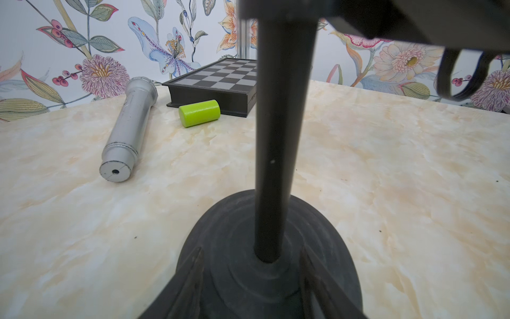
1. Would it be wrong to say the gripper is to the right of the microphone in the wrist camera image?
no
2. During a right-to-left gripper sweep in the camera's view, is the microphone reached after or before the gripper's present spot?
after
